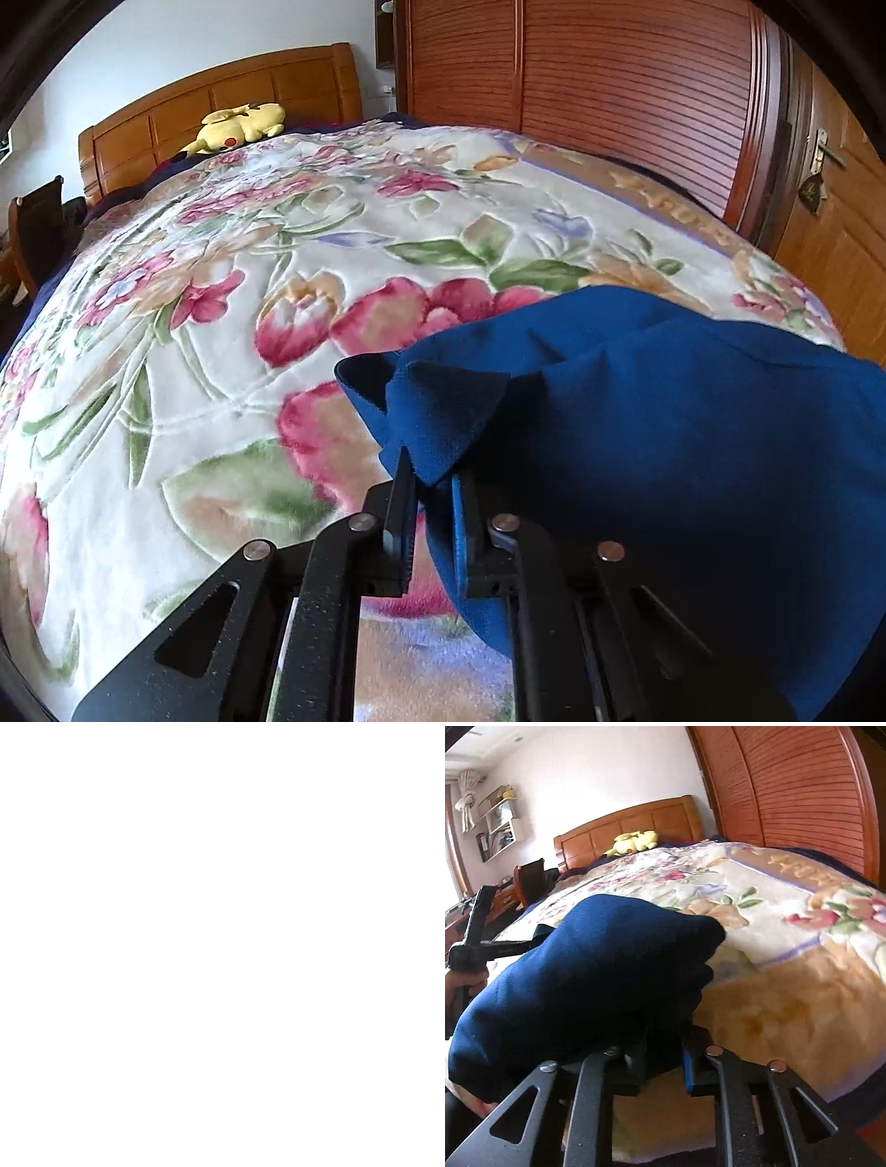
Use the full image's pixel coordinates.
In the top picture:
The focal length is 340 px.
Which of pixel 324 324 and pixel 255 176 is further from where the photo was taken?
pixel 255 176

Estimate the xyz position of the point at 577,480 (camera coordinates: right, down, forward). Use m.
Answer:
(0.061, 0.045, 0.131)

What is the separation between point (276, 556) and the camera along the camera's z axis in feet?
0.216

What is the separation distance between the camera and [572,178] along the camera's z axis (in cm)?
47.6

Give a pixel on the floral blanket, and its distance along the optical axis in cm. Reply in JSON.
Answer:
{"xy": [222, 311], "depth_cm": 27.3}

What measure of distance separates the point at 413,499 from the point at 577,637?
0.058 metres

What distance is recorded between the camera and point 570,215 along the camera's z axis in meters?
0.408

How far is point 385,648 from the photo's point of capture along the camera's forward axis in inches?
4.19

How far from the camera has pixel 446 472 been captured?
3.97 inches

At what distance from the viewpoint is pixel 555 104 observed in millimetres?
653

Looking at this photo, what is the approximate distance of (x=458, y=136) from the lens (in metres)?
0.635

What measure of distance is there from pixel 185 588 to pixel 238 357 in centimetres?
17.0

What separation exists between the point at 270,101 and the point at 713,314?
5.658 feet

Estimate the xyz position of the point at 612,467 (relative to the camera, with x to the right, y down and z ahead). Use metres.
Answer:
(0.078, 0.041, 0.131)

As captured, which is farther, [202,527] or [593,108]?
[593,108]

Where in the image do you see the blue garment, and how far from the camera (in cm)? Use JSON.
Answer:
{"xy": [664, 423], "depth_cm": 13.6}

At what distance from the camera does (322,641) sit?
43 mm

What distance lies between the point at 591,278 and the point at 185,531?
0.371m

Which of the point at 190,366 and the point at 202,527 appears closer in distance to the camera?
the point at 202,527
